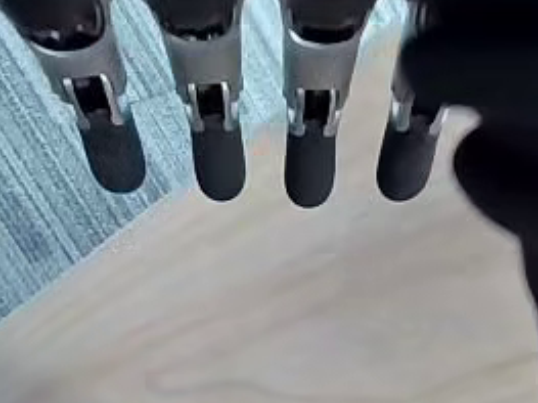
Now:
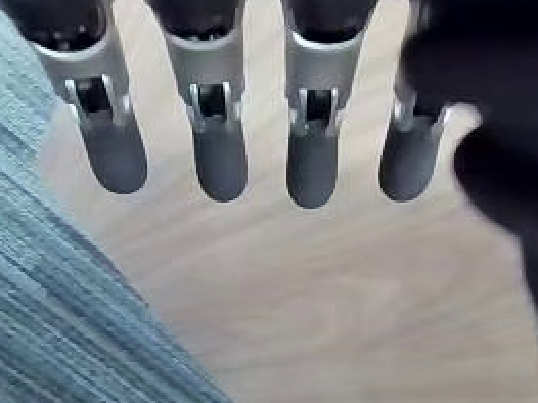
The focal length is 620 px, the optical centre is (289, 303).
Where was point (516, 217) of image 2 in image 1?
on the gripper
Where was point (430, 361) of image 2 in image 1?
out of view
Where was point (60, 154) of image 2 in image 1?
out of view
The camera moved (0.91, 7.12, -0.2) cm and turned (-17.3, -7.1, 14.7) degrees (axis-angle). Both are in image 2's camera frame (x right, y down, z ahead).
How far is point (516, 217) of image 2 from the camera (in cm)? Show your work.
Same point in image 1: it moves with the camera, so can't triangulate
Depth by eye ~ 5.2 cm
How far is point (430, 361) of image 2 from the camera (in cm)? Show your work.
Same point in image 1: out of view, so can't triangulate
Depth by eye ~ 35.4 cm
